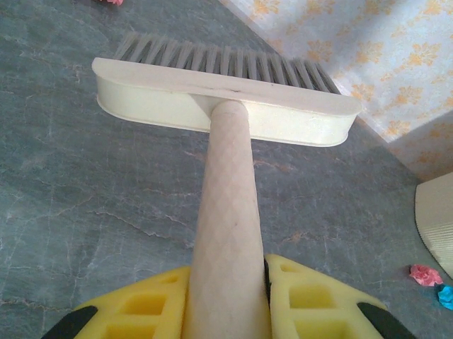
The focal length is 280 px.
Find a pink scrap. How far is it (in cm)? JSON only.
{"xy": [425, 275], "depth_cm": 50.4}
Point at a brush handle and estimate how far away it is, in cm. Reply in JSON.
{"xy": [227, 301], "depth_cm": 6.8}
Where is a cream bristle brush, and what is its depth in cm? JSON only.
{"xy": [230, 93], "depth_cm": 14.4}
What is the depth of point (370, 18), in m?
0.48
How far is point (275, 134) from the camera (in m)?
0.16
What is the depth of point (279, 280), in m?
0.07
